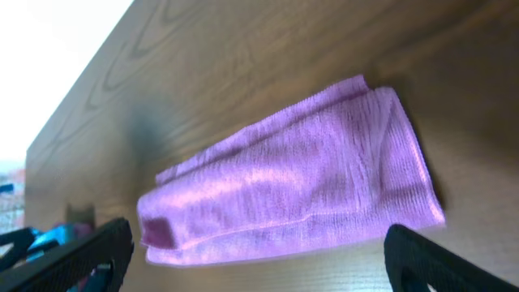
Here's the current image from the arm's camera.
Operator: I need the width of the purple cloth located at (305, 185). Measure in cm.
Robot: 11.7 centimeters
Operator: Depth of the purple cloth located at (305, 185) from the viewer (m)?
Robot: 0.199 meters
